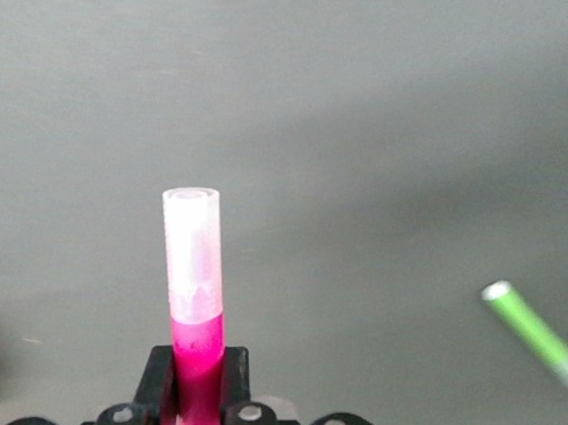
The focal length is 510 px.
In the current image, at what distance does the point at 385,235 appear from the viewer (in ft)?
1.418

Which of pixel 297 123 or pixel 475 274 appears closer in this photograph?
pixel 297 123

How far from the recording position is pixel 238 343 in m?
0.454

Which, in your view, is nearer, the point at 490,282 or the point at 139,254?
the point at 139,254

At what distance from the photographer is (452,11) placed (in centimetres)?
37.8

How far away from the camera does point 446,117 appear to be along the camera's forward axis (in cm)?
40.4

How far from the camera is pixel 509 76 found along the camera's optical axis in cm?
39.8

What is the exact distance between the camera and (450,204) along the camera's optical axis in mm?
428

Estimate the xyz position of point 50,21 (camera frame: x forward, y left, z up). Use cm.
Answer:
(35.2, 16.8, 13.8)

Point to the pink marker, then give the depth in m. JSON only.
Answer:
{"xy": [193, 280], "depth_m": 0.141}

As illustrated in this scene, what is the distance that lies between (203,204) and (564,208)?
1.280ft

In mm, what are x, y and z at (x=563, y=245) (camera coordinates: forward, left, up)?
(450, -231, -27)

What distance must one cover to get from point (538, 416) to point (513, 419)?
2.3 centimetres

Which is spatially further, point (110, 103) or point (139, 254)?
point (139, 254)

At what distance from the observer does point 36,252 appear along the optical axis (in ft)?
1.340

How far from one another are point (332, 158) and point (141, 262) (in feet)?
0.587

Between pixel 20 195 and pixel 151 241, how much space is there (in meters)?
0.111

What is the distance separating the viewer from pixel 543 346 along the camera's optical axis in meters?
0.467
